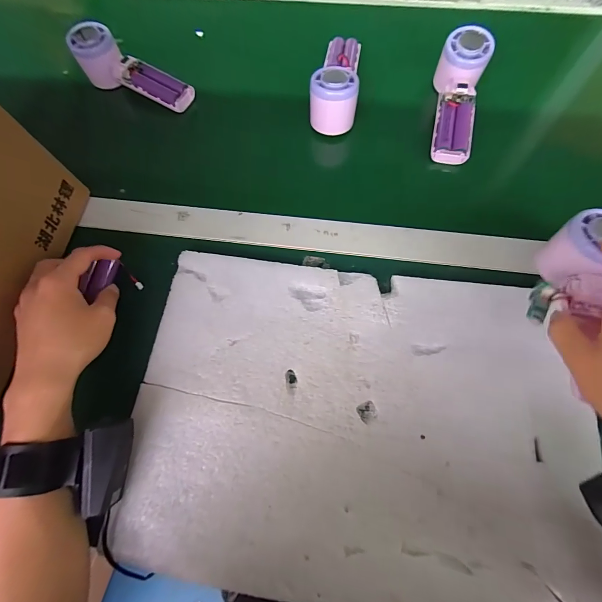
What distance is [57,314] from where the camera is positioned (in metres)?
0.266

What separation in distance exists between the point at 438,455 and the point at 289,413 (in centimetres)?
13.3

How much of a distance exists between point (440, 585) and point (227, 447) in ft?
0.642

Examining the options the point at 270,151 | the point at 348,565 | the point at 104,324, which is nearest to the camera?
the point at 348,565

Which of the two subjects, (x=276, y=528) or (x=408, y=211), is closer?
(x=276, y=528)

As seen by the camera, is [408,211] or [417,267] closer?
[417,267]

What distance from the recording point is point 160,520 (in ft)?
0.895

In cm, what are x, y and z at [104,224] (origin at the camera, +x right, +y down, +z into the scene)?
(-23.2, -9.0, 38.3)

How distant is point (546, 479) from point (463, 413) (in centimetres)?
7.8

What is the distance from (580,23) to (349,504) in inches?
29.55

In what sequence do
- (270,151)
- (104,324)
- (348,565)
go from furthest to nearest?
(270,151), (104,324), (348,565)

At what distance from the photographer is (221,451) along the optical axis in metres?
0.286

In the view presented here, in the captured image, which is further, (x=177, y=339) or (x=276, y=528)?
(x=177, y=339)

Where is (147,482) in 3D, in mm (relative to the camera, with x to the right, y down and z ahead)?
(-133, 157, 280)

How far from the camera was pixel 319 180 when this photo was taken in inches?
18.31

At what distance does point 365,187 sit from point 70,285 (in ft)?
1.241

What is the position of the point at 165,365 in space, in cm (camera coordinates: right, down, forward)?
(-13.1, 6.2, 31.4)

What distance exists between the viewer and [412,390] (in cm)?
30.0

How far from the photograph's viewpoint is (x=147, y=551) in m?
0.266

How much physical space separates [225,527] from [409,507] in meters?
0.152

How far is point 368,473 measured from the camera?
27.8 centimetres

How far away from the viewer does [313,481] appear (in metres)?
0.278

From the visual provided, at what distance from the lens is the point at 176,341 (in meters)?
0.322
